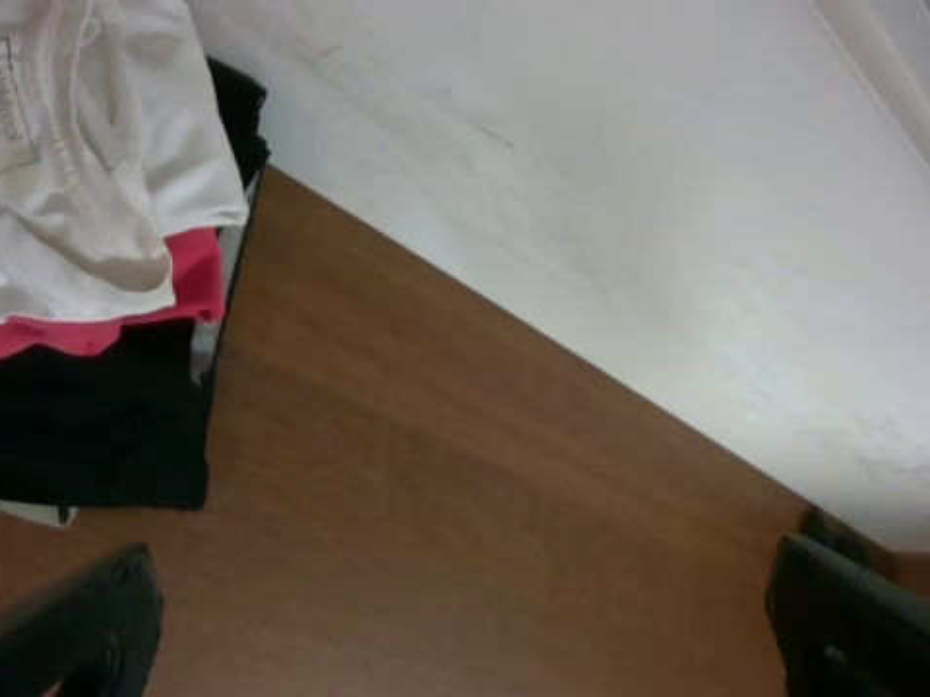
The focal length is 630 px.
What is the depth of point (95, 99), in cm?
29.7
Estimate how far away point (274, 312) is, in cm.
48.3
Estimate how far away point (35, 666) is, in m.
0.069
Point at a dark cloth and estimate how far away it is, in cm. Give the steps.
Position in the image: (47, 426)
Opposite edges: (31, 349), (31, 502)
Span in pixels = 502 - 349 = 153 px
Real span: about 8.3 cm
Distance from the camera = focal length * real span / span in pixels = 630 * 8.3 / 153 = 34.2 cm
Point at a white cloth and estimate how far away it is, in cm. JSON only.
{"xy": [37, 148], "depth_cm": 28.5}
